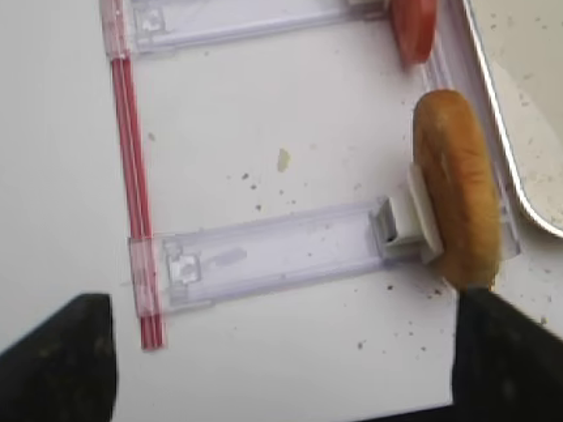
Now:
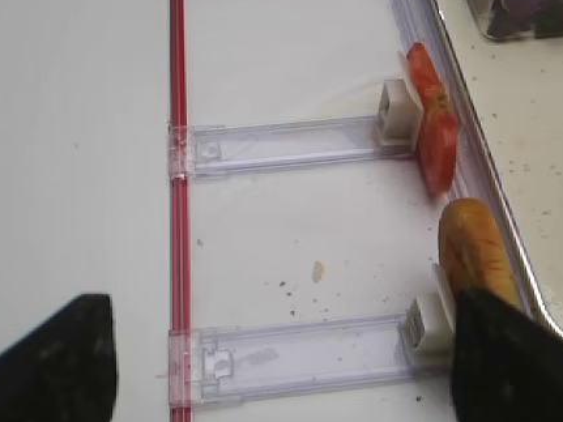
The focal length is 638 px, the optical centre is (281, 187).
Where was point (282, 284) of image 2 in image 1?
[245, 176]
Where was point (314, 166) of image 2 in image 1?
[272, 34]
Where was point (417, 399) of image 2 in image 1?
[388, 288]
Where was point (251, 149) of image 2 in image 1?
[199, 16]
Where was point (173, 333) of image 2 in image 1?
[133, 240]
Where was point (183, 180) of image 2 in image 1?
[125, 61]
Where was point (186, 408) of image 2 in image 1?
[155, 316]
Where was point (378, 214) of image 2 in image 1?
[346, 89]
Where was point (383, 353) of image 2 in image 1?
[354, 244]
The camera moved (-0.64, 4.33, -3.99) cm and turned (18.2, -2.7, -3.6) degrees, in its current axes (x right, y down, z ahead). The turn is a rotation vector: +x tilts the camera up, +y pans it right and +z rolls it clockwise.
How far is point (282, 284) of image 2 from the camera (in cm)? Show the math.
Match in image 1: (245, 176)
Lens distortion: small
With the camera's turn undone = (245, 176) rotated by (-18.2, 2.7, 3.6) degrees = (269, 383)
Shift in y = 383 - 284 = 99 px
Pixels from centre = 383 - 187 = 196 px
Depth = (focal length · move down - pixels from centre · move ahead) / shift = (638 · 4.33 - 196 · (-3.99)) / 99 = (2762.54 - (-782.04)) / 99 = 3544.58 / 99 = 35.8 cm
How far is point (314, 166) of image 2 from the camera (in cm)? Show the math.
Match in image 1: (272, 34)
Lens distortion: small
With the camera's turn undone = (272, 34) rotated by (-18.2, 2.7, 3.6) degrees = (305, 240)
Shift in y = 240 - 166 = 74 px
Pixels from centre = 240 - 187 = 53 px
Depth = (focal length · move down - pixels from centre · move ahead) / shift = (638 · 4.33 - 53 · (-3.99)) / 74 = (2762.54 - (-211.47)) / 74 = 2974.01 / 74 = 40.2 cm
